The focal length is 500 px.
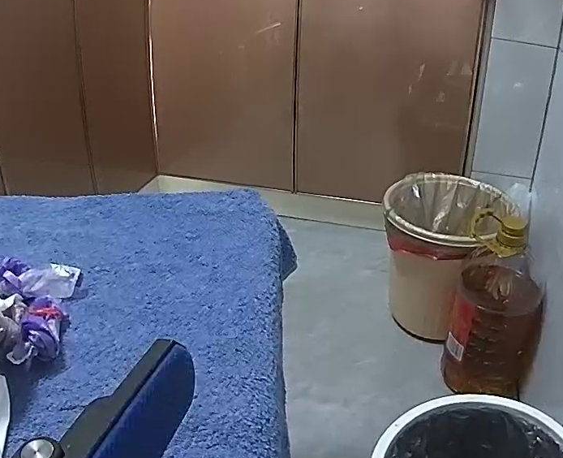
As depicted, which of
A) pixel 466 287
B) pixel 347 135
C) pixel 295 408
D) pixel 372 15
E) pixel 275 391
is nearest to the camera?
pixel 275 391

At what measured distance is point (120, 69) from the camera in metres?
1.242

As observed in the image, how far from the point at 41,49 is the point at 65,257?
69.5 centimetres

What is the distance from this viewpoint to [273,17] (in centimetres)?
118.5

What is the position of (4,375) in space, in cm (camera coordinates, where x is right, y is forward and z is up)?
(-22.4, 33.8, -11.3)

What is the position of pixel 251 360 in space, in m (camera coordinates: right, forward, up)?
(-0.025, 0.363, -0.096)

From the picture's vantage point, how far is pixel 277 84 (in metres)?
1.272

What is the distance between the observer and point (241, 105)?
1.337m

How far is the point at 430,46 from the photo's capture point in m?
1.095

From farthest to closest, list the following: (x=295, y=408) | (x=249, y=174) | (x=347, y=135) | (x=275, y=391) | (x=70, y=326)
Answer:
(x=249, y=174) > (x=347, y=135) > (x=295, y=408) > (x=70, y=326) > (x=275, y=391)

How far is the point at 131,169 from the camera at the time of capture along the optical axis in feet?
4.576

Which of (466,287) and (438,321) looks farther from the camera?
(438,321)

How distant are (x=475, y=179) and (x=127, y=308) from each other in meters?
0.870

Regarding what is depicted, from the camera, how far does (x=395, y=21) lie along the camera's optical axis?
1093mm

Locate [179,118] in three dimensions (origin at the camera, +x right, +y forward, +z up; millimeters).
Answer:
(-306, 1421, 312)

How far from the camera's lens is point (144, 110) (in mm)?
1399

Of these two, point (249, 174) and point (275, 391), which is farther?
point (249, 174)

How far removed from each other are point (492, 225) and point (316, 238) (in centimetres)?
62.0

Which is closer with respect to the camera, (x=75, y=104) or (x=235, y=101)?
(x=75, y=104)

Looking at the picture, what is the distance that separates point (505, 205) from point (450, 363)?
34.7 centimetres

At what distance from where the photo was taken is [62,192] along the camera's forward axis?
1.129 m

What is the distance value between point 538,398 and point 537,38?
69.0 cm

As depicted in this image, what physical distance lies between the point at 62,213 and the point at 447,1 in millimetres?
939
